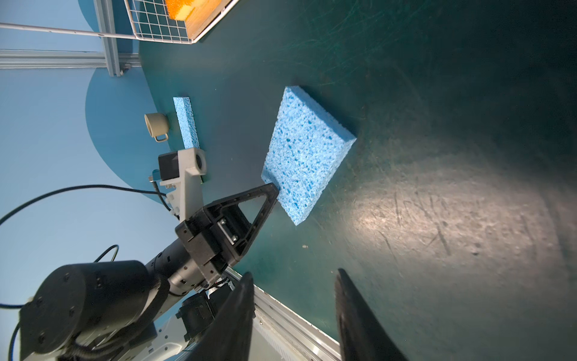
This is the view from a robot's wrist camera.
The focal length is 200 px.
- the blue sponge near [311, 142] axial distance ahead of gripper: 11.2 centimeters
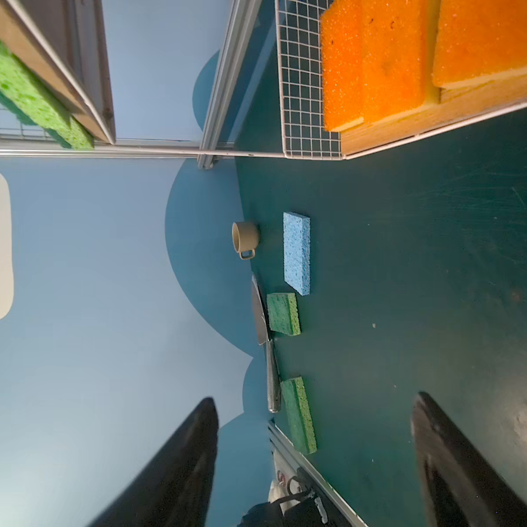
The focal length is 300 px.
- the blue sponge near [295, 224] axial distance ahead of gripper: 38.0 centimeters
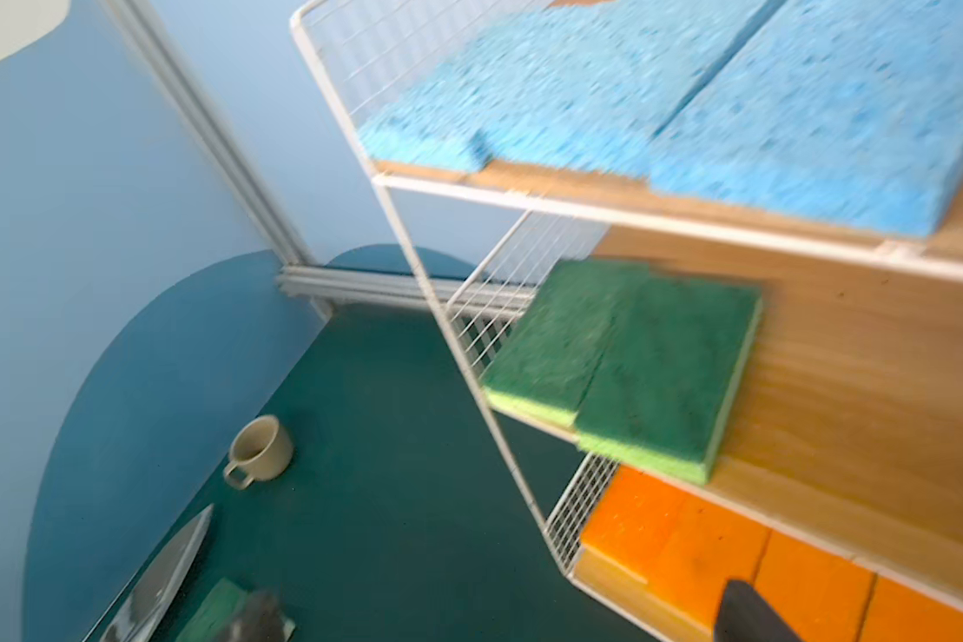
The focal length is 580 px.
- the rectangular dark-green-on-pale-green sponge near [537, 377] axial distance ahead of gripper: 24.4 centimeters
